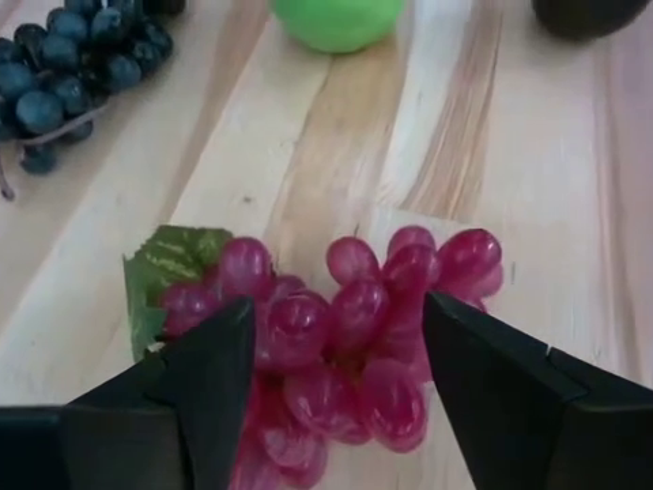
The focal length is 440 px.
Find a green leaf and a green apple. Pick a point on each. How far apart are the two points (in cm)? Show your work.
Green leaf: pixel (177, 253), depth ≈ 14.3 cm
Green apple: pixel (338, 26), depth ≈ 20.9 cm
Gap in the image plane ≈ 12.0 cm
Depth gap = 20.9 - 14.3 = 6.6 cm
Total distance = √(gap in the image plane² + depth gap²) = √(12.0² + 6.6²) = 13.7 cm
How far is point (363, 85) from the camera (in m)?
0.228
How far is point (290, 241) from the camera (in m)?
0.188
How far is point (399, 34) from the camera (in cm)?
24.5
